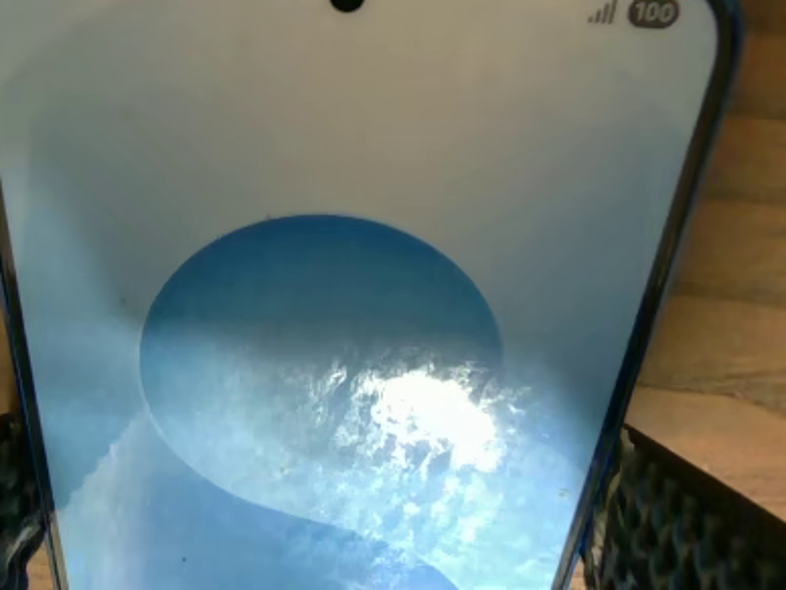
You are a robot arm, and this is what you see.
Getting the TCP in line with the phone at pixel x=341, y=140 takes 0.3 centimetres right and 5.1 centimetres up.
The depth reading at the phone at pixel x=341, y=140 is 6.6 centimetres.
